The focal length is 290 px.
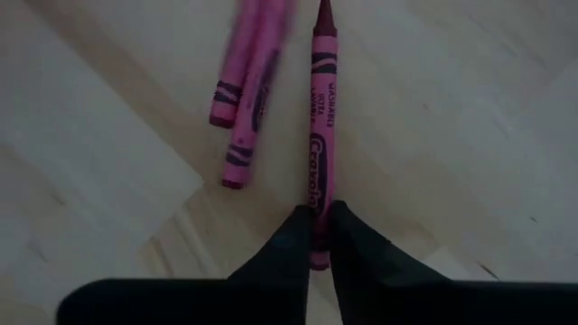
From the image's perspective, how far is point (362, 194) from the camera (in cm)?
9.3

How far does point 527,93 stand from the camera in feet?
0.281

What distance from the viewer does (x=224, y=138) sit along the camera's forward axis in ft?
0.302

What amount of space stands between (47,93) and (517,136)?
0.482ft

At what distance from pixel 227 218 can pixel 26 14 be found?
87 millimetres

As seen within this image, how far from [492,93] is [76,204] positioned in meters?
0.138

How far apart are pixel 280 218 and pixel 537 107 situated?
0.085m

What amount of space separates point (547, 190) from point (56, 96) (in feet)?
0.516

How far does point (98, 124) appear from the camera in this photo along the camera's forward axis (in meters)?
0.093

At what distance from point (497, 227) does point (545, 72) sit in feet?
0.158

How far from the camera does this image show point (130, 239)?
0.326 feet

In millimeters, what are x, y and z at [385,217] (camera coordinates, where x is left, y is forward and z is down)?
(-30, 94, 17)

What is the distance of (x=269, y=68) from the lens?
0.084m

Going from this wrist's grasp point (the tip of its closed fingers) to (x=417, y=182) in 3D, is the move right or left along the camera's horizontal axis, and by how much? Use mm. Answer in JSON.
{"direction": "right", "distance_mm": 29}

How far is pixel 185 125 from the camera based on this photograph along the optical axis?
9.2 centimetres

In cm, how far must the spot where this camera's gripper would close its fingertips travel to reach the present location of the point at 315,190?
2.4

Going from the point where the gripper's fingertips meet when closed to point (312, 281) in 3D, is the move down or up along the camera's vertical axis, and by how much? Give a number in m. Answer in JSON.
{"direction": "down", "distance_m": 0.021}

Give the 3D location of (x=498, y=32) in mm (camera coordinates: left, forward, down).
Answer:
(-59, 83, -38)

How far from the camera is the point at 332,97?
0.082m

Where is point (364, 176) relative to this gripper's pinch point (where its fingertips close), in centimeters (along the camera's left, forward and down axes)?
(-1.2, -1.7, -1.4)

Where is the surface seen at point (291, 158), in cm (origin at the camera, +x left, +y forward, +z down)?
(0.0, 9.0, -0.2)

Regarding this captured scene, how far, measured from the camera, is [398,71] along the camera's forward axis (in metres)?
0.086
